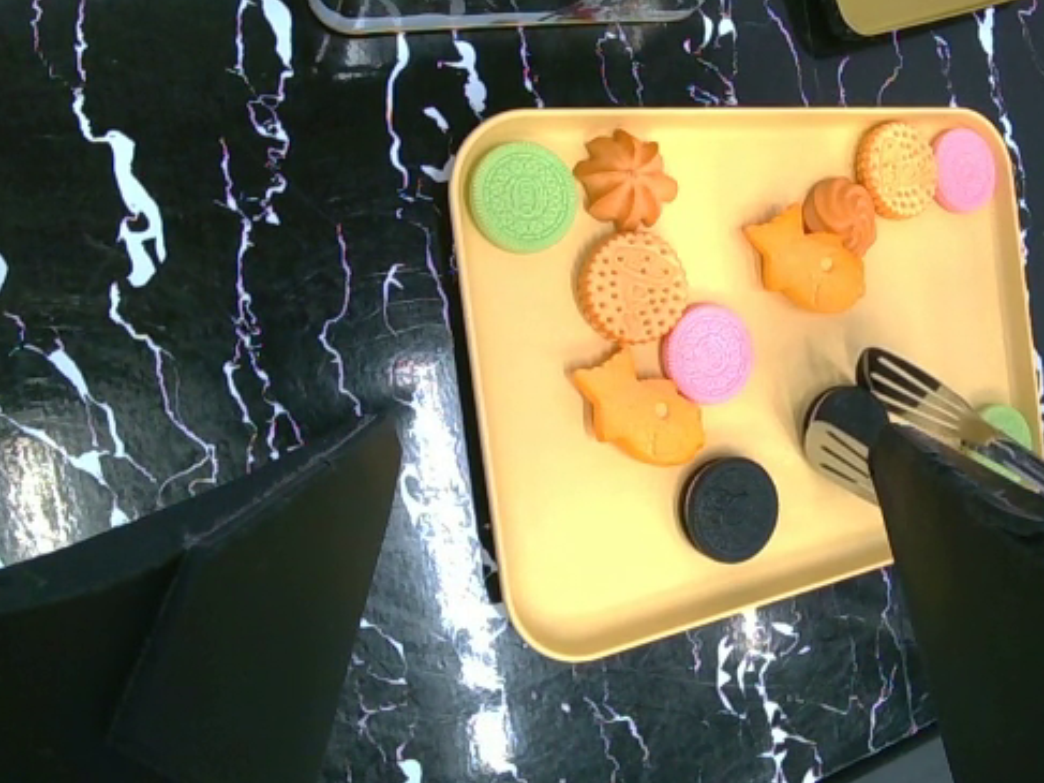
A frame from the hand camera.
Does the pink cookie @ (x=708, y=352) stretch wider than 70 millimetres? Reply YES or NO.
NO

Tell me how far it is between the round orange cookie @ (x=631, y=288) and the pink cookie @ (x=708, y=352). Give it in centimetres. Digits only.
4.7

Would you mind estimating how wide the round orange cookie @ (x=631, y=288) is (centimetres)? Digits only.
4.8

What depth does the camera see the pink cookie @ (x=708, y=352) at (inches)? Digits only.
14.4

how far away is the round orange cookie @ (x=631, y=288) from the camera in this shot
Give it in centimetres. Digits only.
34.8

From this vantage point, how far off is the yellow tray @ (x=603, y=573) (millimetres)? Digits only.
348

